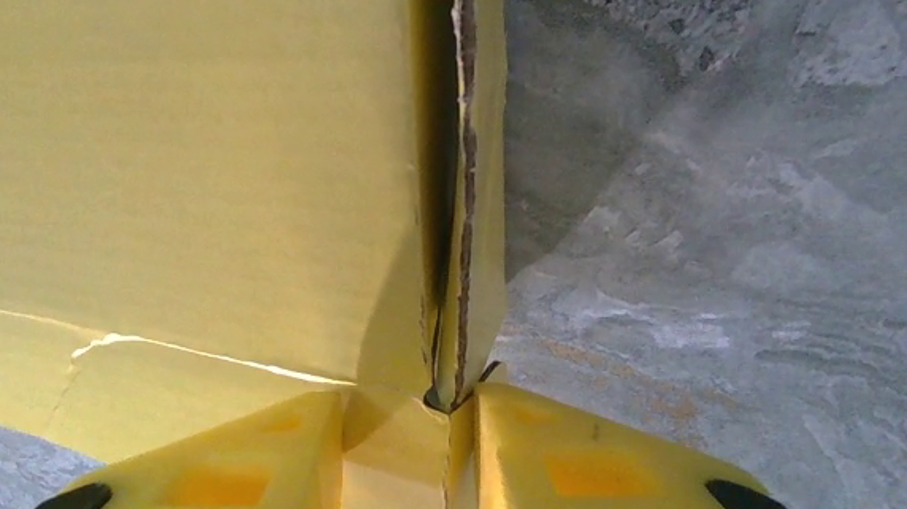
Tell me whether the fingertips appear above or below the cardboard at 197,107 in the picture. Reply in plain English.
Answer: The fingertips appear below the cardboard at 197,107 in the picture.
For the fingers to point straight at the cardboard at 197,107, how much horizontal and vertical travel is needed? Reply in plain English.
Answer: Lining the jaws up with the cardboard at 197,107 requires a translation of 33 mm to the left and 41 mm up.
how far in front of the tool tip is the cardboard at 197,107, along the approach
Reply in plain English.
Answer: The gripper's remaining advance to be level with the cardboard at 197,107 is 24 mm.
